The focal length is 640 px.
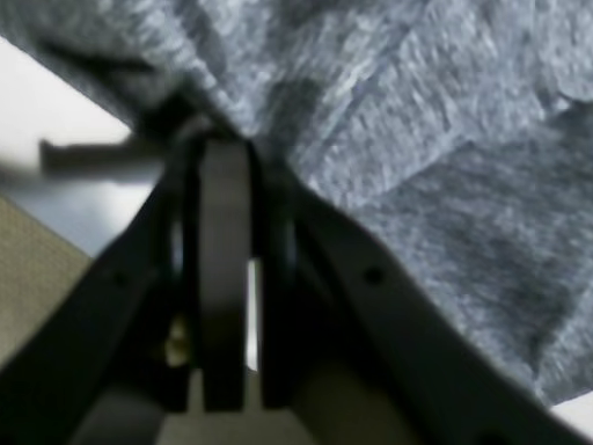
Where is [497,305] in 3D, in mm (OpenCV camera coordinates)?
(65, 27, 215)

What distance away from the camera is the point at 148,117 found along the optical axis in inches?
7.51

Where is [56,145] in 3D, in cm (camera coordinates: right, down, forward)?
(-7.7, -2.5, 19.6)

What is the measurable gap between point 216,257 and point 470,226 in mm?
129

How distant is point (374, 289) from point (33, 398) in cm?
4.2

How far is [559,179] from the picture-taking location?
0.20 m

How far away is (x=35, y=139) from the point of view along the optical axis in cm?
19.5

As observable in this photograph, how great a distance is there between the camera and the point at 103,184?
0.20m

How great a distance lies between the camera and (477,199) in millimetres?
203

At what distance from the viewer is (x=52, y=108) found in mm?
191

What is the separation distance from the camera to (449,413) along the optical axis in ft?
0.20

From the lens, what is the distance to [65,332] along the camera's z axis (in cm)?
7.1

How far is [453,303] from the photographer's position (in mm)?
212

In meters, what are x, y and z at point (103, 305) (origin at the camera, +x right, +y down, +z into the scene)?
(-0.024, 0.010, 0.076)

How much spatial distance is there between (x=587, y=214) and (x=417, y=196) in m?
0.05
